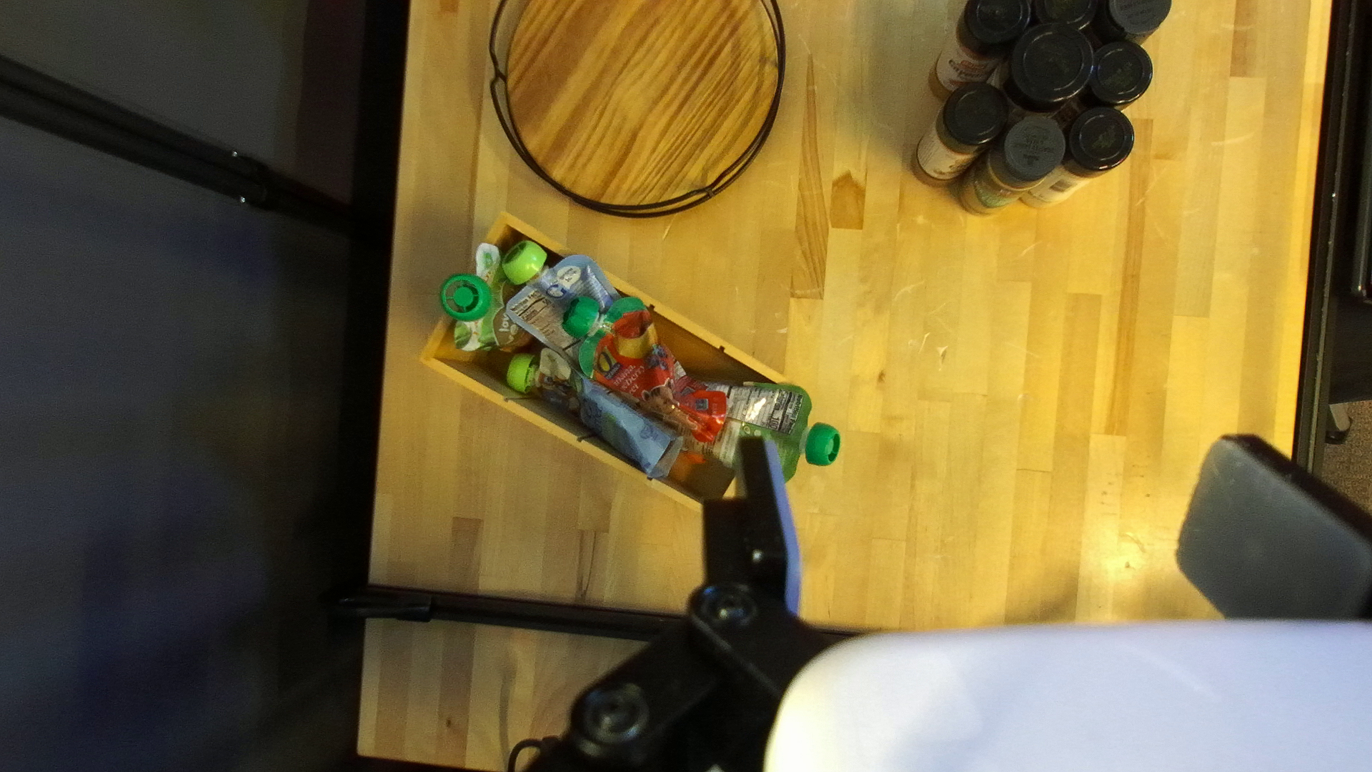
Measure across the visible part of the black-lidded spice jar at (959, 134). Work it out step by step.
Actual size ≈ 4.0 cm
Endpoints: (937, 115), (980, 152)
Size in the image = sqrt((980 - 937)^2 + (152 - 115)^2) = 57 px
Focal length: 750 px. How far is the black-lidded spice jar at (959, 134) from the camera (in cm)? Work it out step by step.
Depth = focal length * actual size / size in the image = 750 * 4.0 / 57 = 52.6 cm
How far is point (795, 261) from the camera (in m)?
0.64
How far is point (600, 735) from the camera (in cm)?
9.1
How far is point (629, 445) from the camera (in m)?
0.57
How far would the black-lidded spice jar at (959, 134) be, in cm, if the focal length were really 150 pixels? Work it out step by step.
Depth = focal length * actual size / size in the image = 150 * 4.0 / 57 = 10.5 cm
